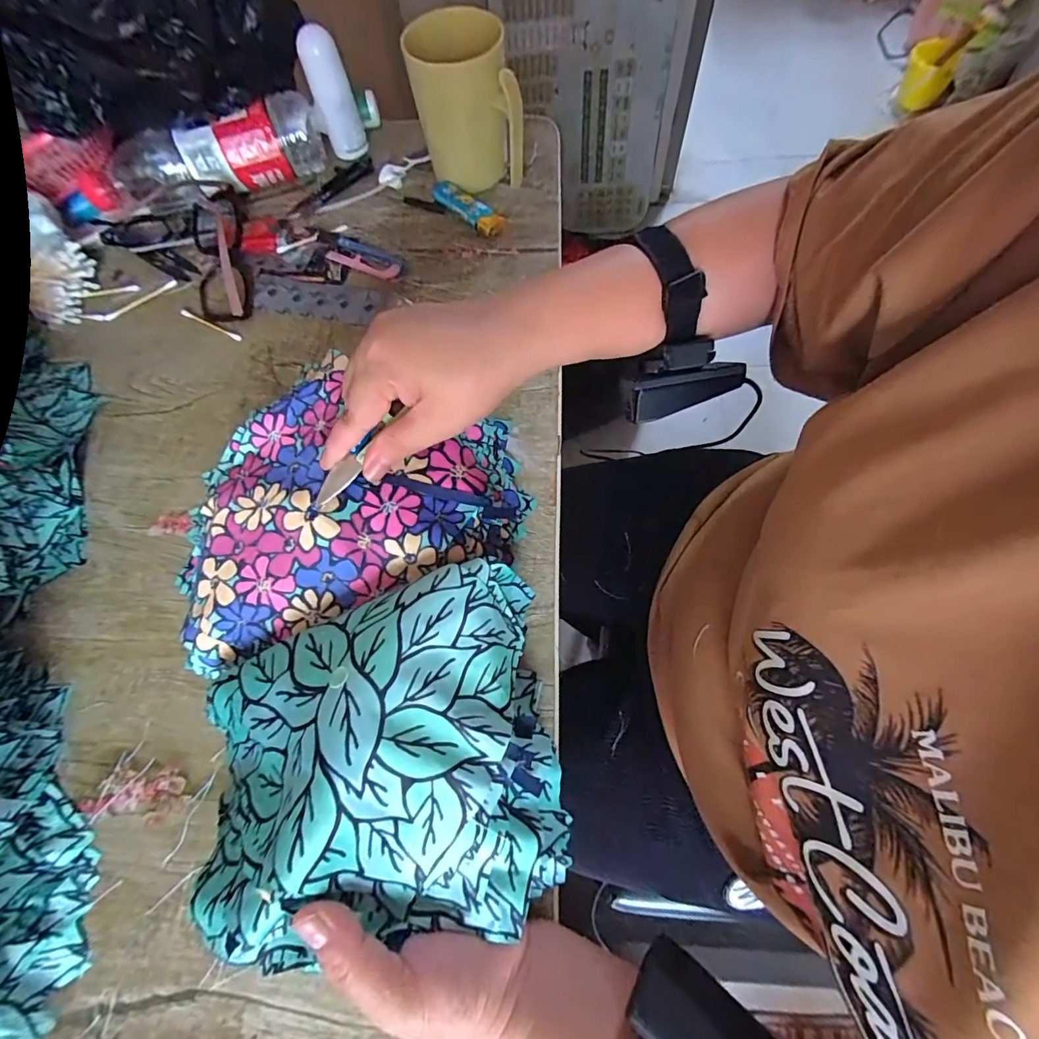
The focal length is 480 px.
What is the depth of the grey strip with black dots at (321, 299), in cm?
43.1
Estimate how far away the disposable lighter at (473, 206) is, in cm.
45.6
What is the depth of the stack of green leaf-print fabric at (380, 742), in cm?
24.4
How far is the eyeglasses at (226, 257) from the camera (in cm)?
43.6
